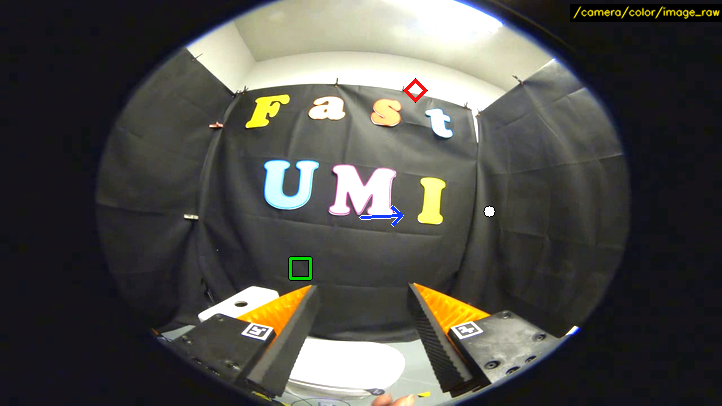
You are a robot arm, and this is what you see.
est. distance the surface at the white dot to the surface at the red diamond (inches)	46.6
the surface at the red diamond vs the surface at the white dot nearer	surface at the white dot
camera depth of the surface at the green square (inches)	36.9
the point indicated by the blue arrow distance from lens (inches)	40.5
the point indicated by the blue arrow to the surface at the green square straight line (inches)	26.1
